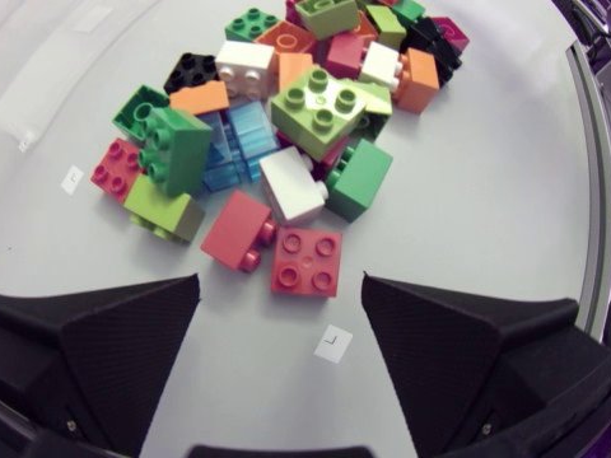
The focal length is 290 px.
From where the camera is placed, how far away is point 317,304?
0.15m

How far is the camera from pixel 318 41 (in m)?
0.16

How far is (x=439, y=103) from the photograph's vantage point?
0.609 ft

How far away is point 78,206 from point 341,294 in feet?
0.57

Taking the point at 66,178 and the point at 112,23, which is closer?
the point at 66,178

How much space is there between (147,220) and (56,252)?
3.61 inches

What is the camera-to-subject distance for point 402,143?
17.5 cm

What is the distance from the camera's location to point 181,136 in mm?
105

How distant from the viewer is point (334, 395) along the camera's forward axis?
5.63 inches

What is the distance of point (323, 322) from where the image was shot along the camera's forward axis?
0.15 metres

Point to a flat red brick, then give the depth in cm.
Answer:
[308, 260], 13.5 cm

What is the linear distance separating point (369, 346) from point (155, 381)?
0.376 feet

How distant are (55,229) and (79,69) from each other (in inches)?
5.59

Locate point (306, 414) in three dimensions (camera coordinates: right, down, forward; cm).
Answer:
(0.3, 10.5, 13.9)

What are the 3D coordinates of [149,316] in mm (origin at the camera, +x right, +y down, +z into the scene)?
(-43, 25, 70)

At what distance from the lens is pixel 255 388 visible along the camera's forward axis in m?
0.14

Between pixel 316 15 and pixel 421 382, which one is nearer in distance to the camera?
pixel 421 382

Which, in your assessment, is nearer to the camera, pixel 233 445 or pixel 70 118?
pixel 233 445
